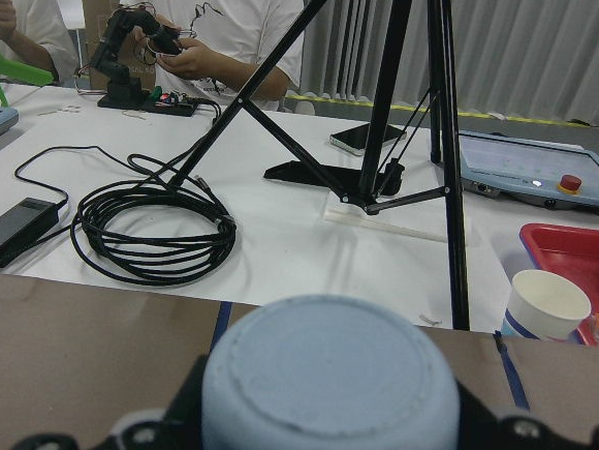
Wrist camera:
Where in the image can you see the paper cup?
(x=550, y=310)
